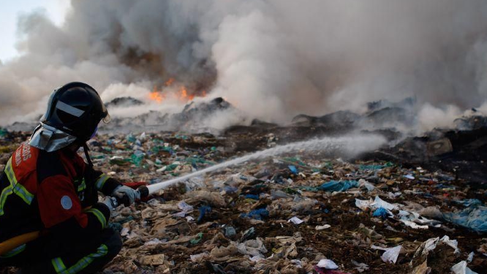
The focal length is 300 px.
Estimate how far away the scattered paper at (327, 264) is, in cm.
302.1
